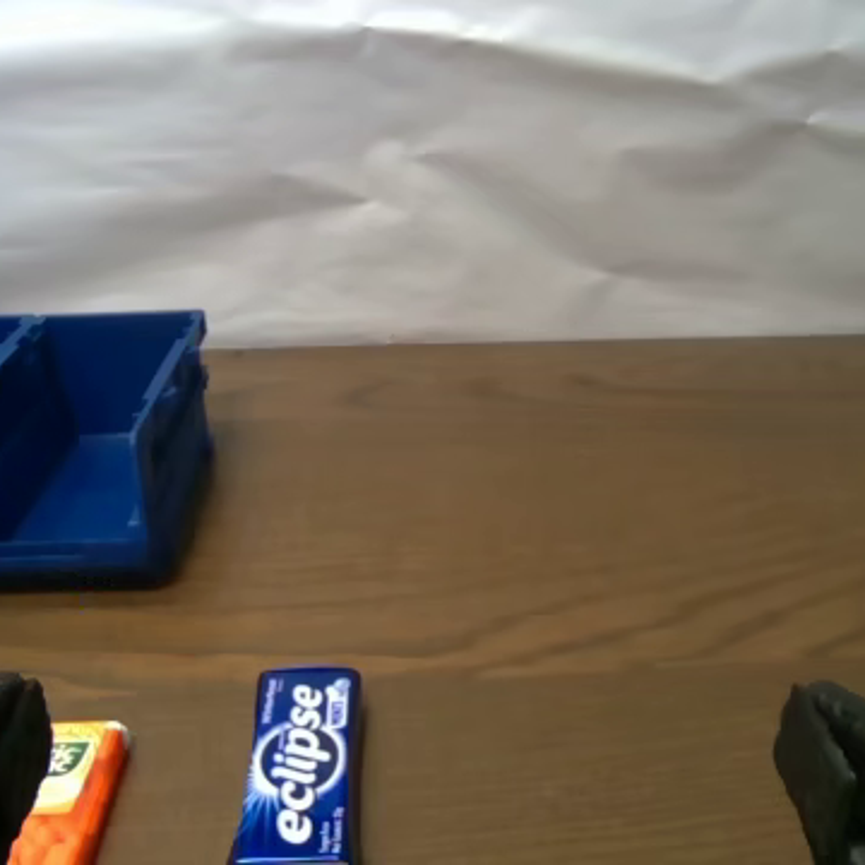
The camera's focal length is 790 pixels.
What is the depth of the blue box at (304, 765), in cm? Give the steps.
Physical span ≈ 3.6 cm
Edges: (251, 764), (359, 767)
Span in pixels = √((359 − 251)² + (767 − 764)²) = 108 px
Distance = focal length × physical span / span in pixels = 790 × 3.6 / 108 = 26.3 cm
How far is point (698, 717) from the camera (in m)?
0.308
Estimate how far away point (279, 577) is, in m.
0.380
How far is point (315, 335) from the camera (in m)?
0.606
